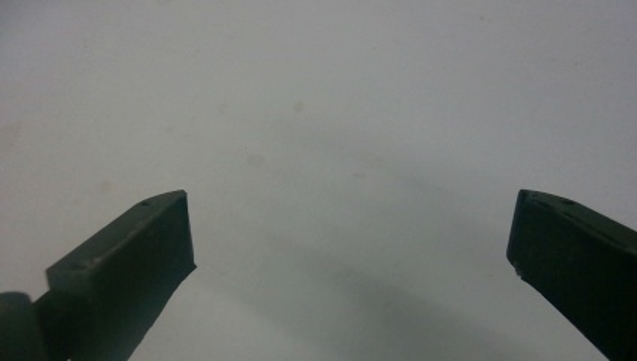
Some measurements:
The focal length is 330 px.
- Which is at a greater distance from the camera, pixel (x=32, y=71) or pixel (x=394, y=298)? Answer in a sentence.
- Of pixel (x=32, y=71) and pixel (x=394, y=298), the more remote from the camera is pixel (x=32, y=71).
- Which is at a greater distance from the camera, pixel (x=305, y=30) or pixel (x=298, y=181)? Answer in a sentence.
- Of pixel (x=305, y=30) and pixel (x=298, y=181), the more remote from the camera is pixel (x=305, y=30).
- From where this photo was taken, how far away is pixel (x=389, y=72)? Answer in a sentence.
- Pixel (x=389, y=72) sits 20.8 cm from the camera.
